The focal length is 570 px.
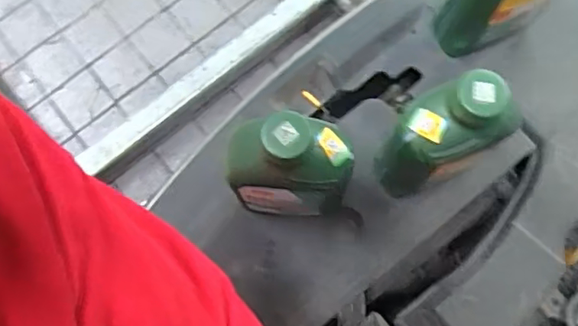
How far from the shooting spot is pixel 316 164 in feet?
1.536

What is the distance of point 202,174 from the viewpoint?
658mm

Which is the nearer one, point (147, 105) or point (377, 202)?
point (377, 202)

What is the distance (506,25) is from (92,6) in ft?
5.179

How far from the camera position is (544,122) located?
63.8 cm

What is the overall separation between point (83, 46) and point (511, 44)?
1.573 metres

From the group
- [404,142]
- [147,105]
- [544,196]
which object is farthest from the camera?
[147,105]

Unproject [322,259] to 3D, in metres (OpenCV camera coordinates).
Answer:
(0.036, 0.105, 0.629)

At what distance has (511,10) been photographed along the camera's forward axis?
1.917 ft

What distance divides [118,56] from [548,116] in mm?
1480

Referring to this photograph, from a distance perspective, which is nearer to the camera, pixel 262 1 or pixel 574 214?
pixel 574 214

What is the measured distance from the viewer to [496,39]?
0.668 meters

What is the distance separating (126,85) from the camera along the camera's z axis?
1.806 metres

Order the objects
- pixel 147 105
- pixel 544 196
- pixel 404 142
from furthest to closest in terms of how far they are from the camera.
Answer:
pixel 147 105
pixel 544 196
pixel 404 142

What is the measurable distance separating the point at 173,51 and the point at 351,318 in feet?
4.519

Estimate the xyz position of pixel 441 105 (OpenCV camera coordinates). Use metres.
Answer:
(0.126, -0.047, 0.473)

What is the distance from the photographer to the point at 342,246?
63.5 centimetres

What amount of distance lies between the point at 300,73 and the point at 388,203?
0.193 meters

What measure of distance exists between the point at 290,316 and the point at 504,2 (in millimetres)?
392

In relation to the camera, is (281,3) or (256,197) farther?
(281,3)

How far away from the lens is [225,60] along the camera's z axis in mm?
1738

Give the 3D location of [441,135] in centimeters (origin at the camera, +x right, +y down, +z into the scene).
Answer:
(12.6, -2.2, 47.2)

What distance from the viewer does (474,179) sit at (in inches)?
25.22
